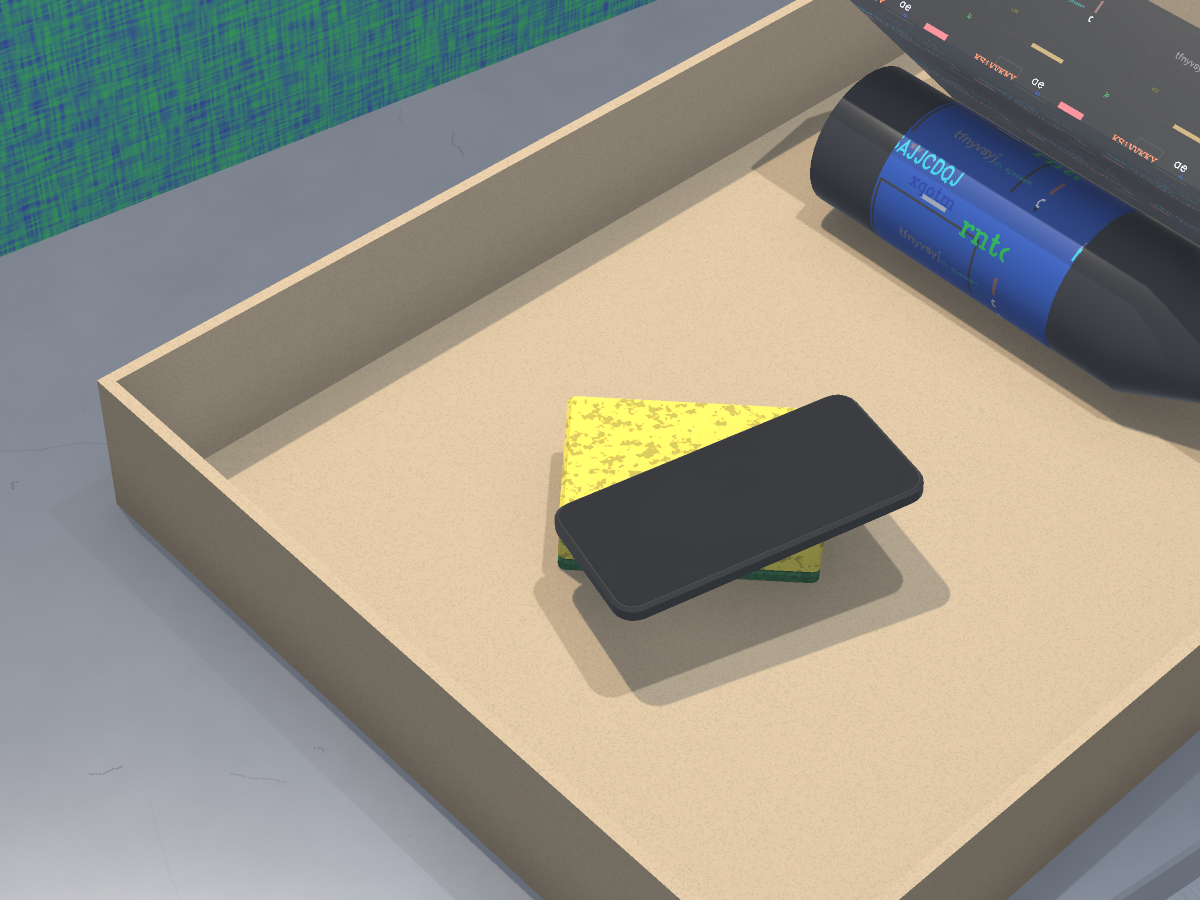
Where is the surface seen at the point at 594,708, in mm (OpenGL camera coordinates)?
(-2, -106, -975)

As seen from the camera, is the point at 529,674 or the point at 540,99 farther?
the point at 540,99

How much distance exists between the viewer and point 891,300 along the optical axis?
1161mm

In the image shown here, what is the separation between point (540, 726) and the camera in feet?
3.175

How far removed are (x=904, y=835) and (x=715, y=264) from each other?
1.141ft

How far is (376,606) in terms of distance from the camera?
1010mm

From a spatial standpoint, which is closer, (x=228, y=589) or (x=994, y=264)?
(x=228, y=589)

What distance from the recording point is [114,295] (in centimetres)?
114.9

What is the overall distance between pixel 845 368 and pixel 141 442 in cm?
33.6

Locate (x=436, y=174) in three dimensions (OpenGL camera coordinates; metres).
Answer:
(-0.084, 0.142, -1.223)

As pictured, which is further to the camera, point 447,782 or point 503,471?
point 503,471

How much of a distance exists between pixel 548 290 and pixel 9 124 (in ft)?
1.027

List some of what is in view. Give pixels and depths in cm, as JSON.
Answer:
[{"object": "phone", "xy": [736, 506], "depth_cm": 98.9}]

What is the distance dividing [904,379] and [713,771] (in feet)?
0.829

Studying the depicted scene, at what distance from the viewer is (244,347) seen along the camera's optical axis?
3.432 ft

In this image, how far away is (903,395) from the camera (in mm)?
1113

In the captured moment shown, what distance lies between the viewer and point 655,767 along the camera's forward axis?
3.133 feet

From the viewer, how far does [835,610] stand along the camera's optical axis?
1.017m
